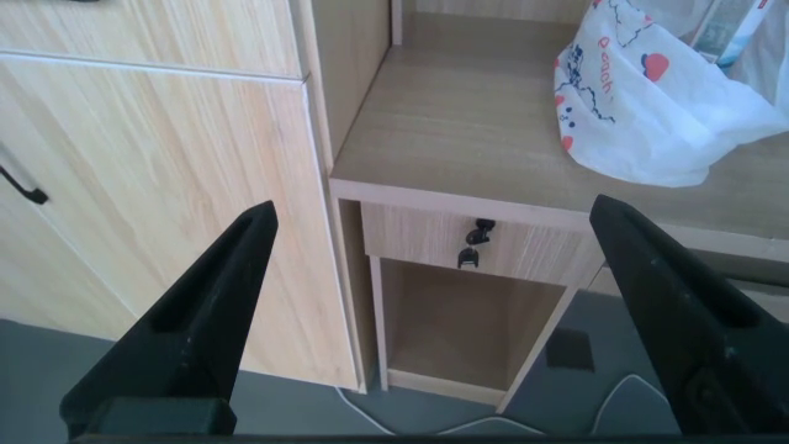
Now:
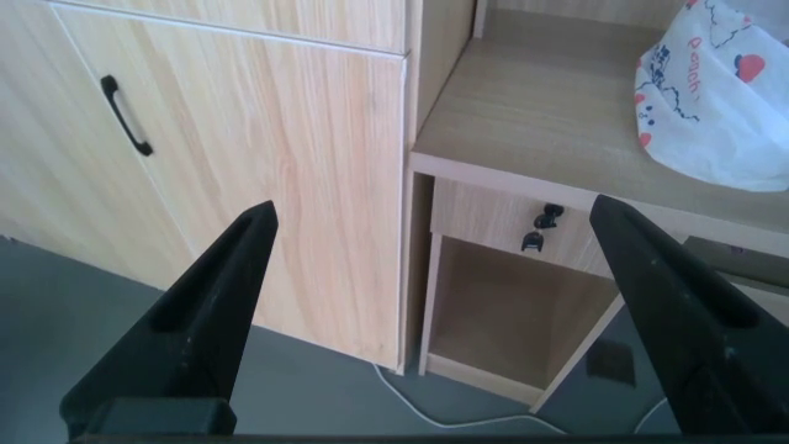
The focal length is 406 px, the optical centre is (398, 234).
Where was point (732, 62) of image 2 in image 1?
[639, 61]
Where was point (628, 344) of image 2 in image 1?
[584, 333]
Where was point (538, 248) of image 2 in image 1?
[474, 263]
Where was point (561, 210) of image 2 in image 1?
[492, 224]
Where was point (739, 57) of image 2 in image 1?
[644, 56]
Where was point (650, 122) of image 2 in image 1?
[571, 125]
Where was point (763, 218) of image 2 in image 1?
[685, 215]
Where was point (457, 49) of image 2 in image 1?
[374, 61]
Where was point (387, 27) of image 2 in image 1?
[278, 51]
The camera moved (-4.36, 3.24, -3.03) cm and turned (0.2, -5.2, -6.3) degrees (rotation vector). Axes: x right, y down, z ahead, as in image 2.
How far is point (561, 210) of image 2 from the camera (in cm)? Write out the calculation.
Match in image 1: (492, 224)
Lens distortion: small
Corrected for the turn = (492, 224) rotated by (-0.2, 5.2, 6.3) degrees = (532, 238)
Parallax in x = 532 - 561 = -29 px
Pixels from centre = 532 - 398 = 134 px
Depth = (focal length × move right - pixels from centre × move ahead) / parallax = (406 × (-4.36) - 134 × (-3.03)) / (-29) = (-1770.16 - (-406.02)) / (-29) = -1364.14 / (-29) = 47.0 cm
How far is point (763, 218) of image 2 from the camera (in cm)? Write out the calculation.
Match in image 1: (685, 215)
Lens distortion: small
Corrected for the turn = (685, 215) rotated by (-0.2, 5.2, 6.3) degrees = (744, 251)
Parallax in y = 251 - 218 = 33 px
Pixels from centre = 251 - 234 = 17 px
Depth = (focal length × move down - pixels from centre × move ahead) / parallax = (406 × 3.24 - 17 × (-3.03)) / 33 = (1315.44 - (-51.51)) / 33 = 1366.95 / 33 = 41.4 cm
